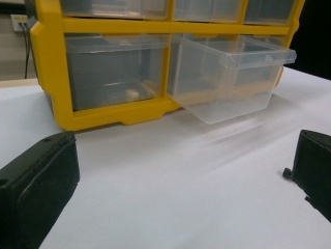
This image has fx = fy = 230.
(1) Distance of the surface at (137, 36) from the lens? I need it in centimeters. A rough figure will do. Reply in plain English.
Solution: Somewhere near 24 centimetres.
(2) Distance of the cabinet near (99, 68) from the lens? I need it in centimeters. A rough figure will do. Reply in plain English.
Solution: Somewhere near 24 centimetres.
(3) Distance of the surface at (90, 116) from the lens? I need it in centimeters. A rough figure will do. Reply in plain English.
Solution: Somewhere near 25 centimetres.
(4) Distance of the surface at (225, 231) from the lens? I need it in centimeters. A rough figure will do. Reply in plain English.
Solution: Somewhere near 17 centimetres.
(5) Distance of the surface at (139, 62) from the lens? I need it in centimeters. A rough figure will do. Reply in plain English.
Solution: Somewhere near 27 centimetres.
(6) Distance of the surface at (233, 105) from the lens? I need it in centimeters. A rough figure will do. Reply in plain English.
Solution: Somewhere near 26 centimetres.
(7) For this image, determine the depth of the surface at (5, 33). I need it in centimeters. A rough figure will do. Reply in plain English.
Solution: Its depth is about 109 centimetres.
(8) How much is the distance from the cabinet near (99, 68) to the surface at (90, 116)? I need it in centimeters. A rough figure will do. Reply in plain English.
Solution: They're about 5 centimetres apart.
